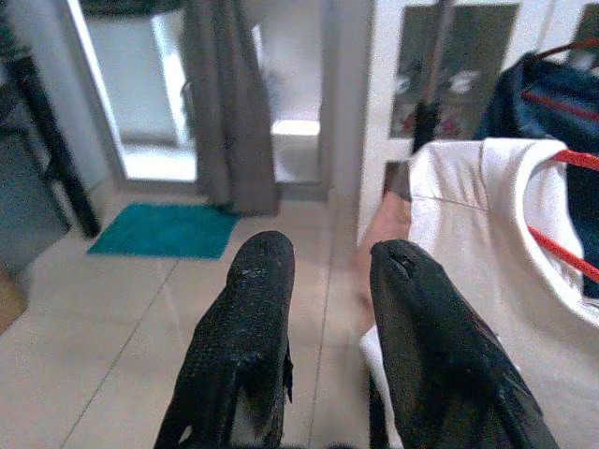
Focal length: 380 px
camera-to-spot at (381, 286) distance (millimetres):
84
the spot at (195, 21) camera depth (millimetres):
1105
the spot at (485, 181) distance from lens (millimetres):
268
